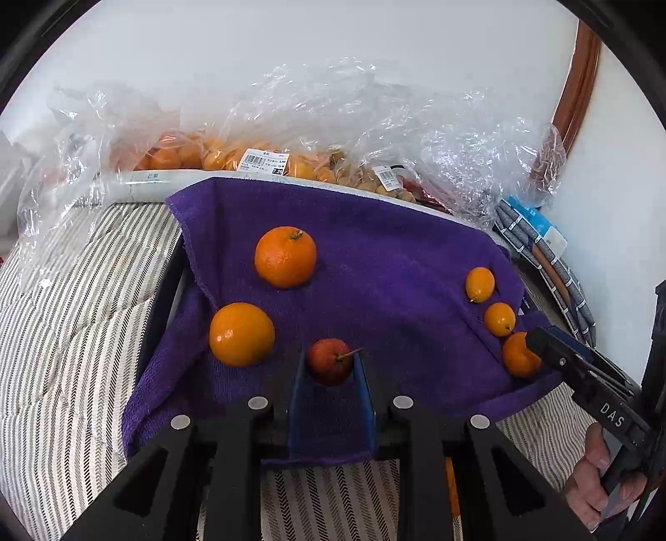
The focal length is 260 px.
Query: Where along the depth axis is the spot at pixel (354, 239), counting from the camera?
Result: 23.4cm
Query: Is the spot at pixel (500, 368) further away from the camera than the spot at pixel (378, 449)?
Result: Yes
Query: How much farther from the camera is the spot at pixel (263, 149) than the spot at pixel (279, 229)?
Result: 10.7cm
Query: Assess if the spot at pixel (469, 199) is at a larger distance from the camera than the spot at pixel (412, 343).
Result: Yes
